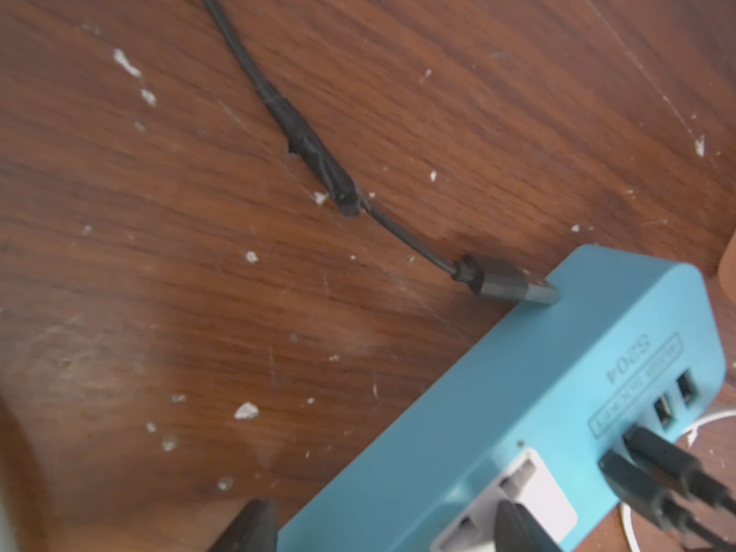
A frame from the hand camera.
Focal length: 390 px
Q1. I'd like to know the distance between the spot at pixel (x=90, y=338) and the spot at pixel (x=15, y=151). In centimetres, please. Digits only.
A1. 3.7

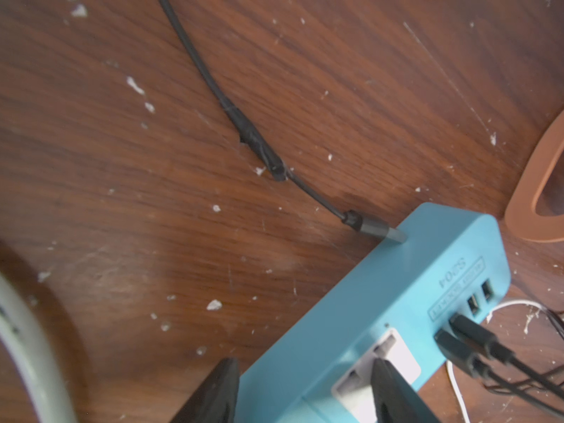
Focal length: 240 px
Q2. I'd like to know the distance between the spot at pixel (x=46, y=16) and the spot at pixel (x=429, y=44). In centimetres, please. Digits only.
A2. 15.2

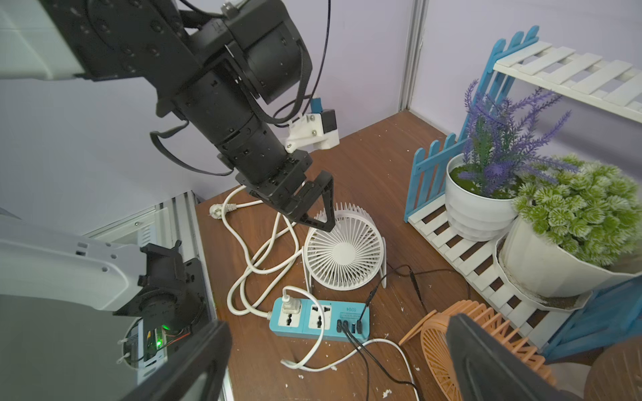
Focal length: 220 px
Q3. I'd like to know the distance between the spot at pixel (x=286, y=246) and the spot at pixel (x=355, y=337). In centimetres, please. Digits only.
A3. 21.7

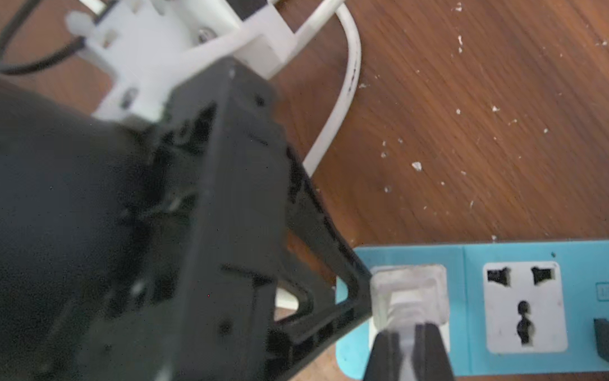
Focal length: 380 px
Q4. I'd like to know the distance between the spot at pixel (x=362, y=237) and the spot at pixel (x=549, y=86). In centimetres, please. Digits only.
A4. 13.0

